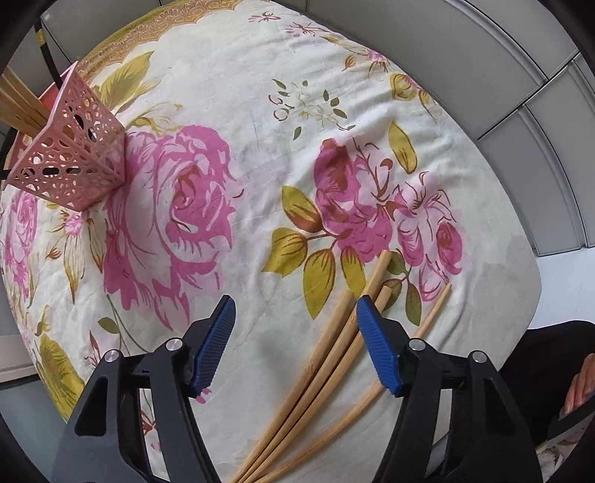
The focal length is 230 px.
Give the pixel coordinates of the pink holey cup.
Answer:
[74,148]

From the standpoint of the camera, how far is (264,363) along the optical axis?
136 millimetres

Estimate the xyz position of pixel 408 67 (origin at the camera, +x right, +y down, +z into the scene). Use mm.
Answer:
(321, -507, 458)

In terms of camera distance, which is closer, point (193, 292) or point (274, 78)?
point (193, 292)

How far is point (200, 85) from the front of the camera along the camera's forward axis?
16.9 centimetres

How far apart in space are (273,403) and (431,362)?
11.6 centimetres

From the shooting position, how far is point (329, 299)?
5.70 inches

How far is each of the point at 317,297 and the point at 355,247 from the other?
1.66 inches

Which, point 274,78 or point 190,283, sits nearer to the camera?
point 190,283

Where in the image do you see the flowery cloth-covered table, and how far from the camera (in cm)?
(238, 112), 16.5 cm

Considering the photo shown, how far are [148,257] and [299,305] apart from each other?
0.374ft

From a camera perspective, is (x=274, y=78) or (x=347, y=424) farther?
(x=274, y=78)

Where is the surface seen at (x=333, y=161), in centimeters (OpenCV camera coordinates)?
(2.6, -6.0, 15.9)

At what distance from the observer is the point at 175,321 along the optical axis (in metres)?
0.136

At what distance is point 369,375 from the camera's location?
5.38 inches

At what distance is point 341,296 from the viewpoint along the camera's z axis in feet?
0.476

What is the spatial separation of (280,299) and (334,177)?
92mm

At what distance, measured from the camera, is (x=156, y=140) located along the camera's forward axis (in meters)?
0.158

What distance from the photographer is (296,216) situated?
0.153 meters
